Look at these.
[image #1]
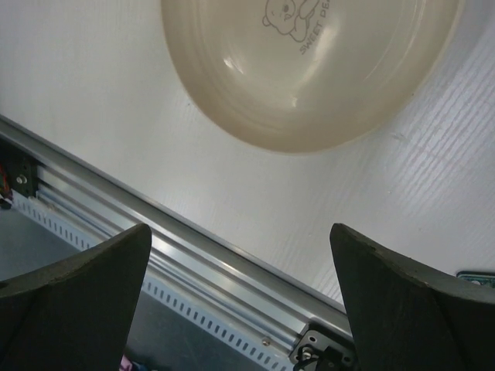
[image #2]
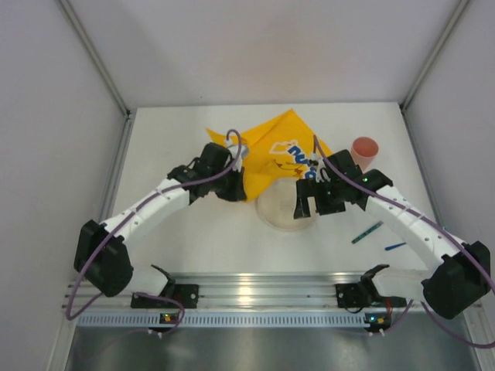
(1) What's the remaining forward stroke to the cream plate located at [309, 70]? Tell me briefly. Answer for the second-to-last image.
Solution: Looks like 13.3 cm.
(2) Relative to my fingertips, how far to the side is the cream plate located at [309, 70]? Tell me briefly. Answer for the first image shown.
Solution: My estimate is 5.1 cm right.
